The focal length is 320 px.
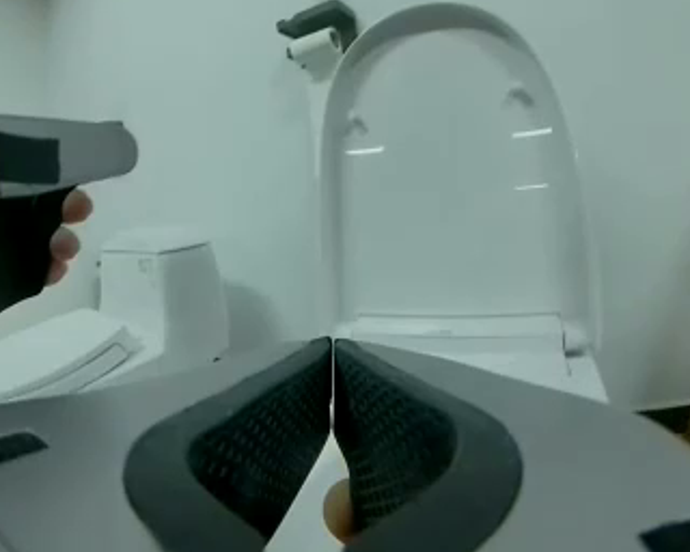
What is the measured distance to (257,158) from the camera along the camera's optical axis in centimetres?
84.5

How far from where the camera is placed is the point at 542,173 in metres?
0.392

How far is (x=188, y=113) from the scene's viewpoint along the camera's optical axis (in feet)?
2.975

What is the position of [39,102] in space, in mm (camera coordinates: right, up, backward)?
(-2152, 1055, -1508)

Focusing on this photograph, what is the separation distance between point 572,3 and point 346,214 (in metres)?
0.603

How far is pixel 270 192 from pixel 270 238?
0.435ft

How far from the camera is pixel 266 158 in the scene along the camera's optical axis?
83.2 centimetres

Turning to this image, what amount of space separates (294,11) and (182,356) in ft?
3.000

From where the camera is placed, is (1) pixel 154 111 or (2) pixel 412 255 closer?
(2) pixel 412 255

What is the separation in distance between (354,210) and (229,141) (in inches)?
22.83

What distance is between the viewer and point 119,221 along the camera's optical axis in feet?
4.194

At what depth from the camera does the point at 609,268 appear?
55.7cm

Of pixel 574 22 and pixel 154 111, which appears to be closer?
pixel 574 22

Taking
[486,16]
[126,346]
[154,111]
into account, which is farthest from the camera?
[154,111]

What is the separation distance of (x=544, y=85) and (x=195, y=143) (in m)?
0.985

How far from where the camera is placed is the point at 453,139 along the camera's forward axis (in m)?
0.433

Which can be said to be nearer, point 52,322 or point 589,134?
point 589,134

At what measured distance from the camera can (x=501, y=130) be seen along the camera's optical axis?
0.402 meters

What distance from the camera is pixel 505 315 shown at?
446 mm

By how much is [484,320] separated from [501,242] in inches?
4.41

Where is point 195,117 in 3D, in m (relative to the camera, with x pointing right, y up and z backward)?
(-0.493, 0.493, -0.901)

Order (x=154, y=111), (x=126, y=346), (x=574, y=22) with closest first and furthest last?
(x=574, y=22)
(x=126, y=346)
(x=154, y=111)

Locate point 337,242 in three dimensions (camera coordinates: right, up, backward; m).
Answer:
(-0.012, 0.053, -0.526)
